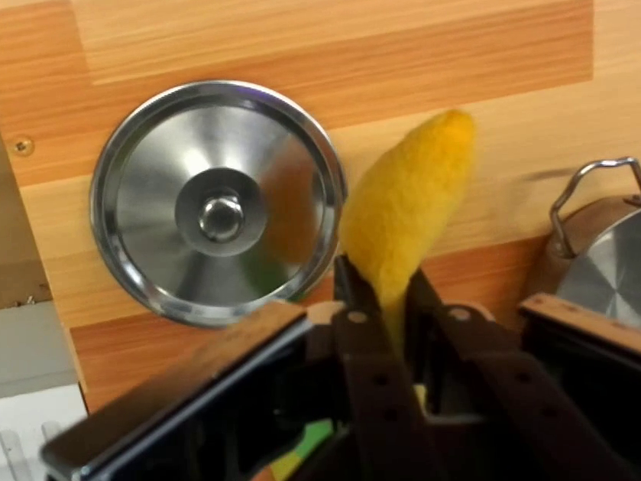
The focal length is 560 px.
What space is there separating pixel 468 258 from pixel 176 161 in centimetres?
13.1

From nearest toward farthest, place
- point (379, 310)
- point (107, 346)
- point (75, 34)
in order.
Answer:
point (379, 310), point (75, 34), point (107, 346)

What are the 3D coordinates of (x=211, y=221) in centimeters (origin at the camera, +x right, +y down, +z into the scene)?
(-4.3, -0.8, 22.0)

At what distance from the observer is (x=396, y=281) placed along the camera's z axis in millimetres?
146

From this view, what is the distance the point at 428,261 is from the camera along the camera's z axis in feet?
0.810

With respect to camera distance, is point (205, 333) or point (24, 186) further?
point (205, 333)

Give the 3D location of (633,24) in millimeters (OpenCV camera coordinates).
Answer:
(123, -85, 227)

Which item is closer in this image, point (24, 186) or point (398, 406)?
point (398, 406)

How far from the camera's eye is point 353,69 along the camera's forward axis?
0.710 feet

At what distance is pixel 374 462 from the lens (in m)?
0.079

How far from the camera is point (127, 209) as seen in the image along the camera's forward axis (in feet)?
0.709

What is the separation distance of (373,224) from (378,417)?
0.218 feet

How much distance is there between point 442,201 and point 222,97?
10.5 cm

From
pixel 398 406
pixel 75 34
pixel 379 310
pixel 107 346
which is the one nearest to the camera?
pixel 398 406

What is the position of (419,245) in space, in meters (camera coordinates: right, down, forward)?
(0.025, 0.001, 0.144)

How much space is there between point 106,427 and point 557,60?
0.709 ft

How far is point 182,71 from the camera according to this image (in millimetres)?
207

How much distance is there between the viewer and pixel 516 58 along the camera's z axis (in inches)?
8.84

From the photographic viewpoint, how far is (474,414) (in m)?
0.109

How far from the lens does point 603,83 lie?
0.233m

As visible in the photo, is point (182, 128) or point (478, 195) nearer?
point (182, 128)

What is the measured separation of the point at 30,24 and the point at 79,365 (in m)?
0.137
